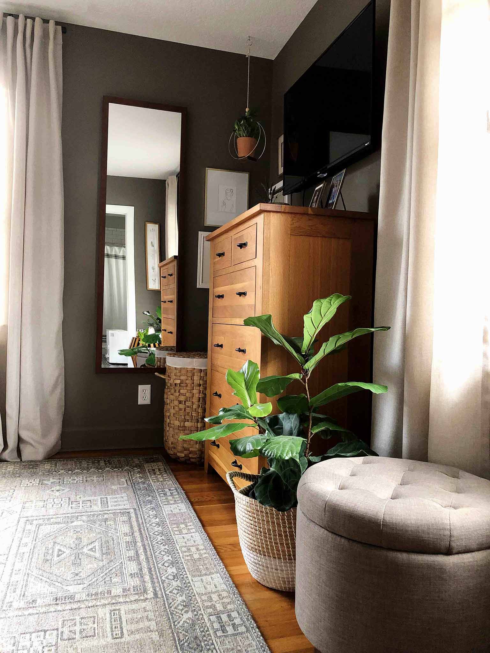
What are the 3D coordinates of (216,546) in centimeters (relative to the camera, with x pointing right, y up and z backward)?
(-11, -82, -195)

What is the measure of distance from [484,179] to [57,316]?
2.44 metres

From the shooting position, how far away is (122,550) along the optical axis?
1.87m

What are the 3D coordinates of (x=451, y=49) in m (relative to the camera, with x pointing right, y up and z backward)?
(0.62, 0.83, -1.57)

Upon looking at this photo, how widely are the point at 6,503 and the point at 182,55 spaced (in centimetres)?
283

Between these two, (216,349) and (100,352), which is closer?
(216,349)

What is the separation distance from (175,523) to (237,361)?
710 mm

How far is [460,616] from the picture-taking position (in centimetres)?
104

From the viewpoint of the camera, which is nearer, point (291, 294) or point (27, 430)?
point (291, 294)

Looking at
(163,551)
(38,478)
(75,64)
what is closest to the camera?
(163,551)

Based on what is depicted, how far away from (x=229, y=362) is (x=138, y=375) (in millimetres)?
1127

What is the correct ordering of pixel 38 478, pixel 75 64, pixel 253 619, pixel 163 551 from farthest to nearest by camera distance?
pixel 75 64 > pixel 38 478 > pixel 163 551 > pixel 253 619

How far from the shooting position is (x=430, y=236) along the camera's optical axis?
1.65 m

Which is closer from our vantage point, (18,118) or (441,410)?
(441,410)

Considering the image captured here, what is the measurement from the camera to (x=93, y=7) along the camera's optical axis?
118 inches

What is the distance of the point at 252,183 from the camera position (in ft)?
11.7

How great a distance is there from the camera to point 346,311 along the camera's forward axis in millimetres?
2047

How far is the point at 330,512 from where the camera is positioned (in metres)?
1.15

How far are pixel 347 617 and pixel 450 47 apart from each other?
157cm

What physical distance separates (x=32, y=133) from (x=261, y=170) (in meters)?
1.45

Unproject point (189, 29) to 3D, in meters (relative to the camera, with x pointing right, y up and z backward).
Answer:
(-0.34, 1.82, -3.20)

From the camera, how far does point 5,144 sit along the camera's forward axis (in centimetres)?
299

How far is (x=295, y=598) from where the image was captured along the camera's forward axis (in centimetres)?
137
